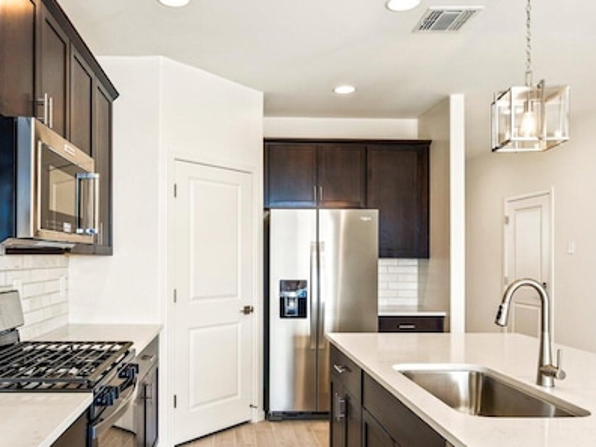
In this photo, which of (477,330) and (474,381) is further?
(477,330)

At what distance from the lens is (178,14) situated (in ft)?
9.74

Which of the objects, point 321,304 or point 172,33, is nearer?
point 172,33

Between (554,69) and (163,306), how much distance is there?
327cm

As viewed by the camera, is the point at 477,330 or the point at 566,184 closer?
the point at 566,184

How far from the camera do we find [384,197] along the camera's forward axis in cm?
493

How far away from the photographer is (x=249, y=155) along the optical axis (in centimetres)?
420

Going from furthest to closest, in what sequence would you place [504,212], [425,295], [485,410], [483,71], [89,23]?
1. [504,212]
2. [425,295]
3. [483,71]
4. [89,23]
5. [485,410]

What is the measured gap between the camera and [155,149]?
11.4ft

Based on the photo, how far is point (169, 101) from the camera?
357 centimetres

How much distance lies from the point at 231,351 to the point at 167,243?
3.34 feet

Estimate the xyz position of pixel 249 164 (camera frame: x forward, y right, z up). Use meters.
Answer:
(4.18, -0.40, 0.46)

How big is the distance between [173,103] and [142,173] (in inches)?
21.6

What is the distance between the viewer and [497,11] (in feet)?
10.2

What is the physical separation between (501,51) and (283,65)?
144 cm

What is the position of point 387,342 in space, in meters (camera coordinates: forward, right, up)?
(2.72, 0.46, -0.62)

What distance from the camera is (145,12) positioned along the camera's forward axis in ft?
9.65

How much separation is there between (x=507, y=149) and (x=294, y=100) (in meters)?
2.42

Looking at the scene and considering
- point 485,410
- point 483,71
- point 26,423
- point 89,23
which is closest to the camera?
point 26,423

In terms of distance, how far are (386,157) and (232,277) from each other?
1.94 m

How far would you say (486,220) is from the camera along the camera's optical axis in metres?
7.03

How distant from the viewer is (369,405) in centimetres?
211

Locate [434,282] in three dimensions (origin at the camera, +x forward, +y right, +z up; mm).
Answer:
(4842, 1225, -546)
